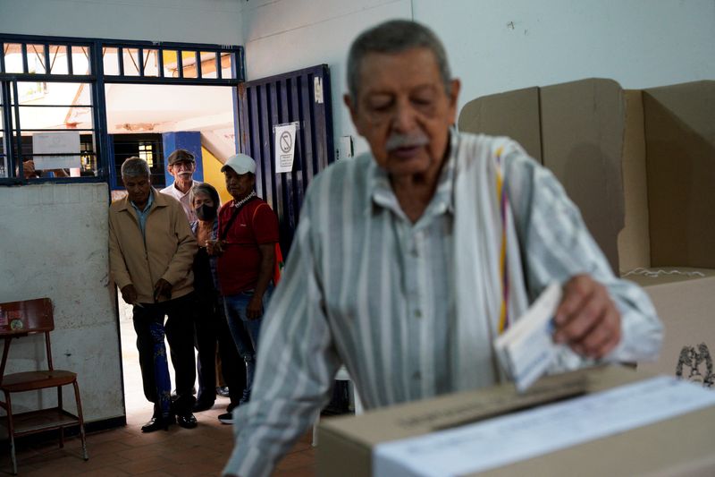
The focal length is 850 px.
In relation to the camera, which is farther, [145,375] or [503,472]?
[145,375]

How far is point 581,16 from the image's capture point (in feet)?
13.9

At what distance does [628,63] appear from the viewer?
399cm

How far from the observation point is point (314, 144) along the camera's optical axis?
6184mm

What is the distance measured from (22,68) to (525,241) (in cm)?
535

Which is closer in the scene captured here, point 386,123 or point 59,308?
point 386,123

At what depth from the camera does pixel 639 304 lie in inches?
46.2

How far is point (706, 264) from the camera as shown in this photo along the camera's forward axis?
258cm

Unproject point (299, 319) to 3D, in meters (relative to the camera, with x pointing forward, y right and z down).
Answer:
(1.44, -0.10, 0.14)

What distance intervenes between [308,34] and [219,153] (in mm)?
7812

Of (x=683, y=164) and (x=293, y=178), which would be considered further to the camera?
(x=293, y=178)

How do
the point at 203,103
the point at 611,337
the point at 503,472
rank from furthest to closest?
the point at 203,103
the point at 611,337
the point at 503,472

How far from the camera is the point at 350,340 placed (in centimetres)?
140

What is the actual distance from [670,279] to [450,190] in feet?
4.26

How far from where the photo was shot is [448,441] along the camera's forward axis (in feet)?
3.02

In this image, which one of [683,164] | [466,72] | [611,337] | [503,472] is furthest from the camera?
[466,72]

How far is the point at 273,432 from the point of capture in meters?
1.39

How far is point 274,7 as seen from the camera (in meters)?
6.58

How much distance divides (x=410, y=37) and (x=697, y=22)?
2764 mm

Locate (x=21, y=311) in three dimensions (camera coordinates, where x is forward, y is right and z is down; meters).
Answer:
(5.50, -2.17, 0.47)

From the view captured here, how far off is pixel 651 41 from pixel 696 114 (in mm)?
1446

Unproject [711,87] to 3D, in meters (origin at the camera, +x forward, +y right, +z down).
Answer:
(2.54, 1.05, -0.45)

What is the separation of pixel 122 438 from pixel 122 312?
6.00 m
